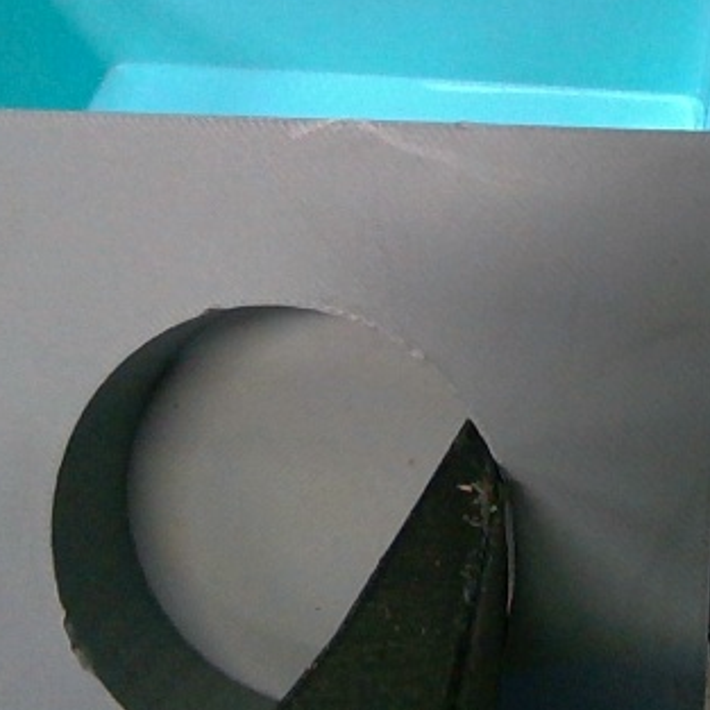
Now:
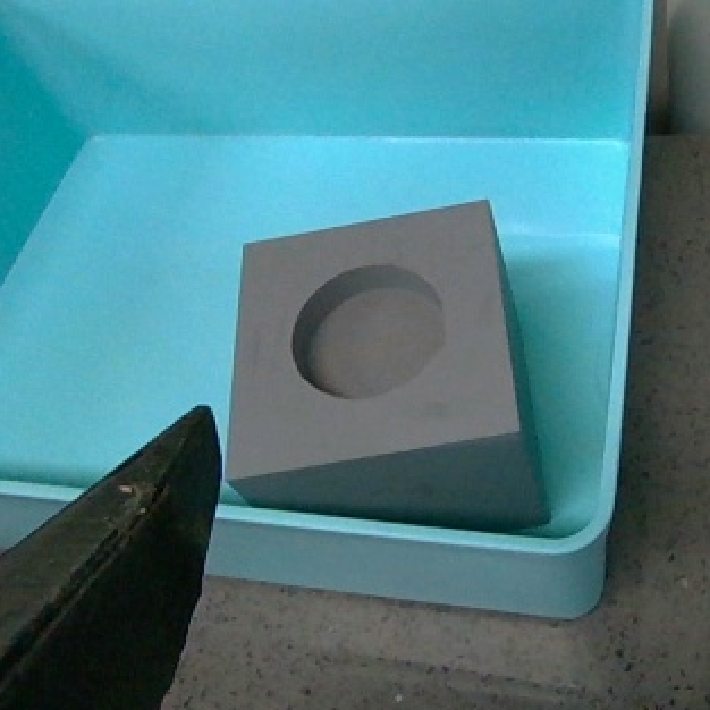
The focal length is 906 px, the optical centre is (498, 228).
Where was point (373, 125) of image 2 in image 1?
[418, 68]
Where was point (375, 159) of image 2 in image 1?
[419, 105]
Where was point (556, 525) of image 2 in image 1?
hidden
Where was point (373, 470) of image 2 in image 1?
hidden
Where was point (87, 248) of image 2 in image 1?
hidden
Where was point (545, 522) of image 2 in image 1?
hidden
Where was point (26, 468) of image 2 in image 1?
hidden
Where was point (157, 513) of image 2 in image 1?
on the gripper
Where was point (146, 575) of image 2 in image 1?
on the gripper
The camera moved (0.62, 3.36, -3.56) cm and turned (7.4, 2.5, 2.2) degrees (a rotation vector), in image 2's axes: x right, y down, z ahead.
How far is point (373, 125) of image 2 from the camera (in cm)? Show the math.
In image 1: (418, 68)
Lens distortion: small
With the camera's turn undone = (418, 68) rotated by (-7.4, -2.5, -2.2) degrees = (376, 190)
Disparity in y = 190 − 125 = 65 px
Pixels from centre = 190 − 228 = -38 px
Depth = (focal length × move down − pixels from centre × move ahead) ÷ disparity = (906 × 3.36 − (-38) × (-3.56)) ÷ 65 = (3044.16 − 135.28) ÷ 65 = 2908.88 ÷ 65 = 44.8 cm
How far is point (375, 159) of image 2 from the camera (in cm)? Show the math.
In image 1: (419, 105)
Lens distortion: small
With the camera's turn undone = (419, 105) rotated by (-7.4, -2.5, -2.2) degrees = (377, 226)
Disparity in y = 226 − 159 = 67 px
Pixels from centre = 226 − 228 = -2 px
Depth = (focal length × move down − pixels from centre × move ahead) ÷ disparity = (906 × 3.36 − (-2) × (-3.56)) ÷ 67 = (3044.16 − 7.12) ÷ 67 = 3037.04 ÷ 67 = 45.3 cm
